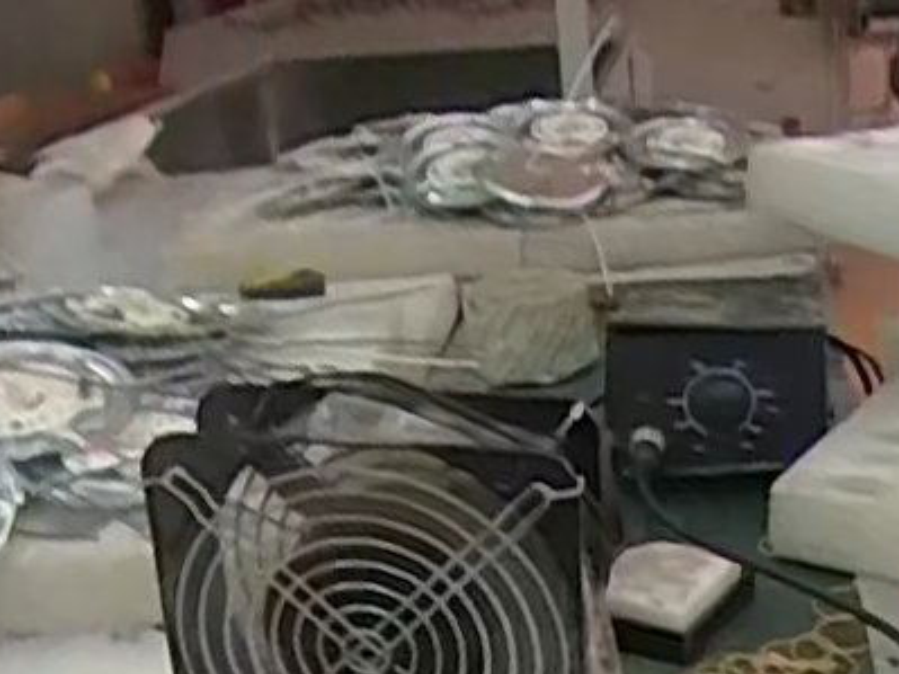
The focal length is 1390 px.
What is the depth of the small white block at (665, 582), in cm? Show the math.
Edges: (611, 566), (729, 594)
Actual size ≈ 5.4 cm
Size in pixels = √((729 − 611)² + (594 − 566)²) = 121 px
Depth = focal length × actual size / size in pixels = 1390 × 5.4 / 121 = 62.0 cm
